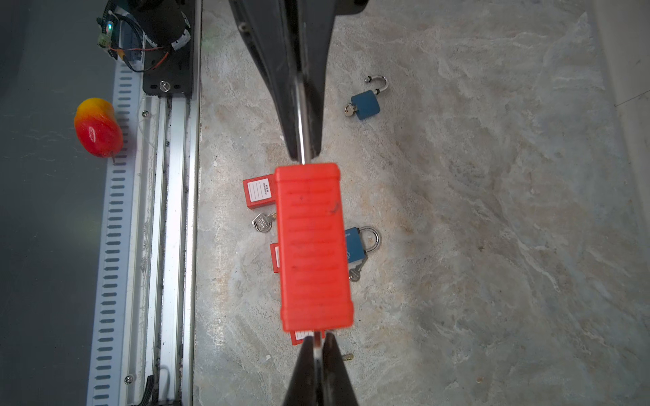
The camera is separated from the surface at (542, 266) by 35.6 centimeters.
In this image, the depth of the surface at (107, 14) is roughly 33.7 centimeters.
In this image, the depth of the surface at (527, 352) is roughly 33.7 centimeters.
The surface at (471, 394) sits 32.6 centimeters from the camera.
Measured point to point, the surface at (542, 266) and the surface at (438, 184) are 19.9 centimeters apart.
